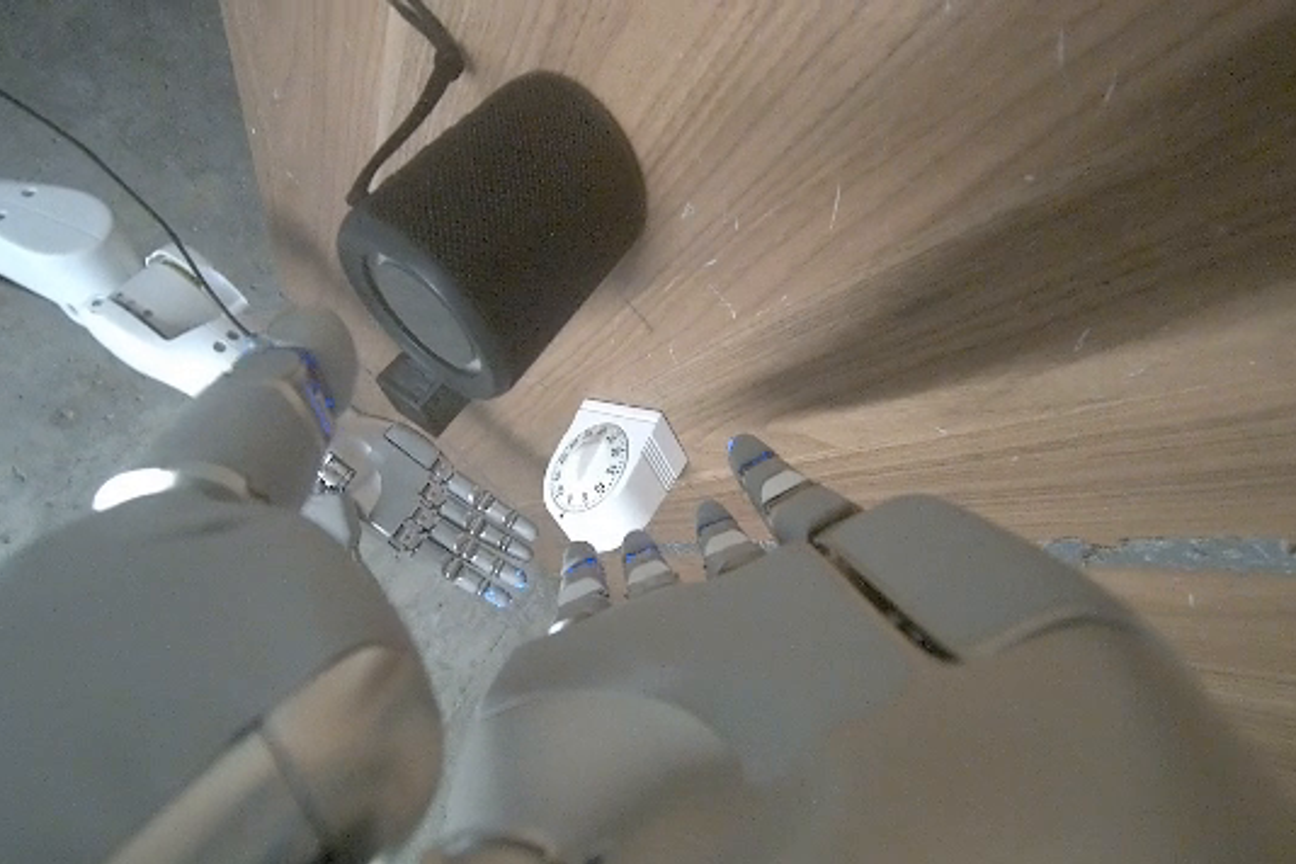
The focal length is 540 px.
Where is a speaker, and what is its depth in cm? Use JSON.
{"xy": [493, 231], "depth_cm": 19.2}
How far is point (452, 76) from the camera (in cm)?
24.1
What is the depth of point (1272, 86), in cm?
11.3
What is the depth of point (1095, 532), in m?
0.222
